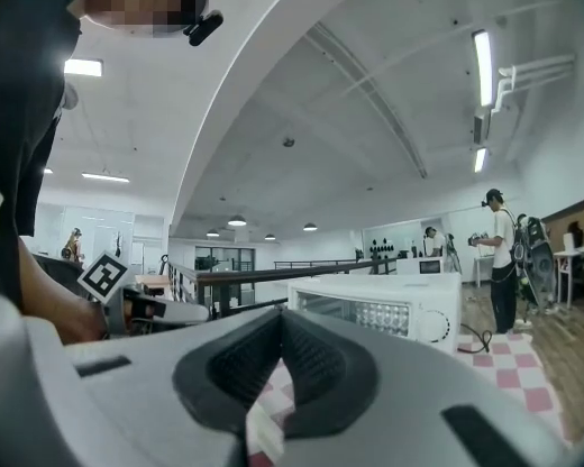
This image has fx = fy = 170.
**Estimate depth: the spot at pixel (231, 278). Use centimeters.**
100.0 cm

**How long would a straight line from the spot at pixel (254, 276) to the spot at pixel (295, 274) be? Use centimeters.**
37.7 cm

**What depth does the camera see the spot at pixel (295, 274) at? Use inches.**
53.3 in

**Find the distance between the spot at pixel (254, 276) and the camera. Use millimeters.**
1109 mm

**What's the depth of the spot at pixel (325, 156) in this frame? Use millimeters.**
3925 mm

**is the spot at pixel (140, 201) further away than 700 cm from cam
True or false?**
false

